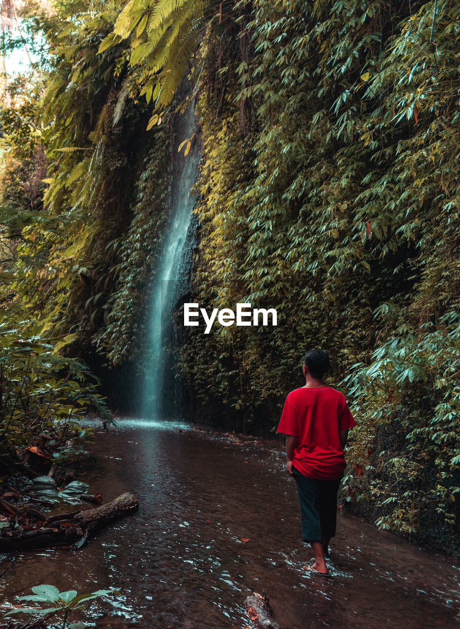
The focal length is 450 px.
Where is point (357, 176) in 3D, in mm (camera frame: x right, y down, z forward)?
(1686, -1826, 5906)

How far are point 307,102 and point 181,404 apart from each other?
6.14m

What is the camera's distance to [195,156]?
34.2 feet

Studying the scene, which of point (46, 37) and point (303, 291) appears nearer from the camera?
point (303, 291)

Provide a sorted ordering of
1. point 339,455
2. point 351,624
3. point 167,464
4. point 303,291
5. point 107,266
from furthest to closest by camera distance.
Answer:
point 107,266
point 303,291
point 167,464
point 339,455
point 351,624

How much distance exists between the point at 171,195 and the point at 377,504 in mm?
9118

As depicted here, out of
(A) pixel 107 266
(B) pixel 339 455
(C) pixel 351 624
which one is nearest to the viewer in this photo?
(C) pixel 351 624

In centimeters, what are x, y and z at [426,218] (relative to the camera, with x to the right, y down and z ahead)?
(221, -108, 501)

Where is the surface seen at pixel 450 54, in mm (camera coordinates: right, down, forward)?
(2157, -2544, 4359)

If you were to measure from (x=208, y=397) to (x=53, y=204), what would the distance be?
792cm

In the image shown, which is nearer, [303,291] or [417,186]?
[417,186]

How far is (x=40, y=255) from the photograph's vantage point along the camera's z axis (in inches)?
197

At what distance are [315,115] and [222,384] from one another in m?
4.72

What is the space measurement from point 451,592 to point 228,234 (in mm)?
6016

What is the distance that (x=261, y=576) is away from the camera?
276 centimetres

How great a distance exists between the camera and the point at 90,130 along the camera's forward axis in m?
13.5

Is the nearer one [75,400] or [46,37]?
[75,400]

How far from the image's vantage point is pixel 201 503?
4.02m

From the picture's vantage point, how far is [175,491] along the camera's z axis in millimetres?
4320

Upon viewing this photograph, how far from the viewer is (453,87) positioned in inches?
173

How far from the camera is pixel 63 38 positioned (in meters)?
12.4

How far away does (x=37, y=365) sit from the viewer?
418 centimetres

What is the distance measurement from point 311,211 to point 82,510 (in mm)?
4845
